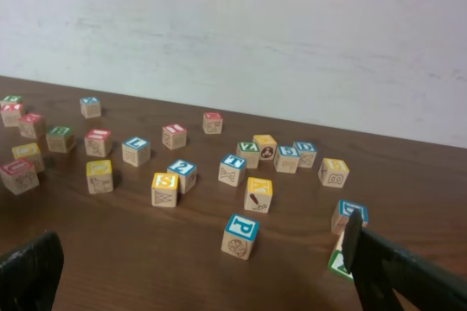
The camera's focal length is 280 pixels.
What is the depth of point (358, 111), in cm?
56.5
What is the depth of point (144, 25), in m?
0.57
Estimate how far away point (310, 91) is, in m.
0.56
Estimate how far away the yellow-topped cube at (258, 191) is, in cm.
34.8
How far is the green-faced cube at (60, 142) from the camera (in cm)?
42.0
